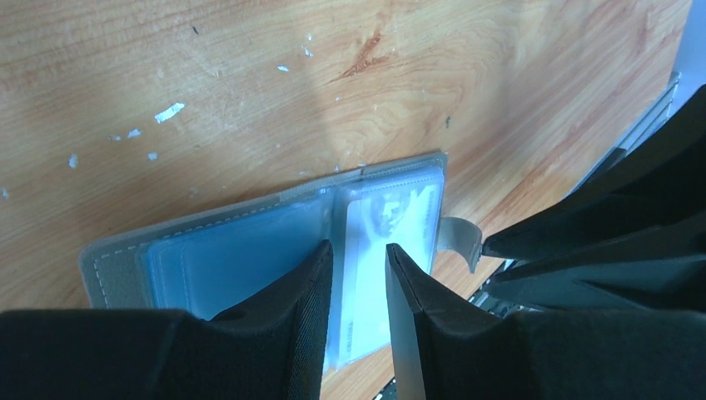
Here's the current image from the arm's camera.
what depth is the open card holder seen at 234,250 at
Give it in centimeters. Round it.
12 centimeters
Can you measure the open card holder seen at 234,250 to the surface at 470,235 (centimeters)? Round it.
13 centimeters
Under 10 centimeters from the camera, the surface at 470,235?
No
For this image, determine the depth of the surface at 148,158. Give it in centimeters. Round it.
10 centimeters
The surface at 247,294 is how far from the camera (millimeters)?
126 millimeters
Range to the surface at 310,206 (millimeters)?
134 millimeters
